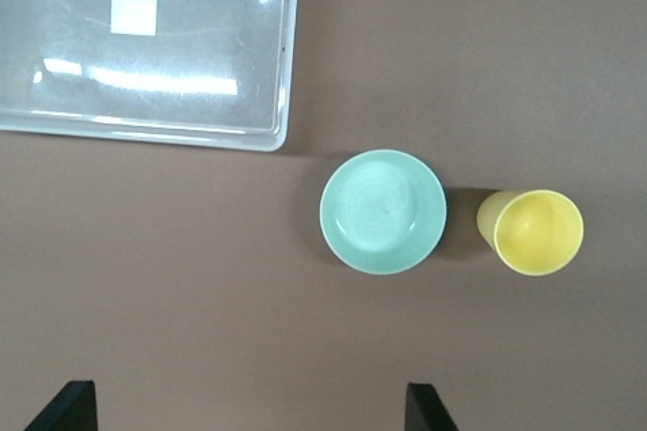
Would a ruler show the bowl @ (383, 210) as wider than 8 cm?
yes
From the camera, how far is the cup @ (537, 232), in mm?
509 mm
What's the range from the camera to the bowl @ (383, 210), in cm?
54.2 cm
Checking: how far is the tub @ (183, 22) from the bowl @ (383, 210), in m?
0.275 m
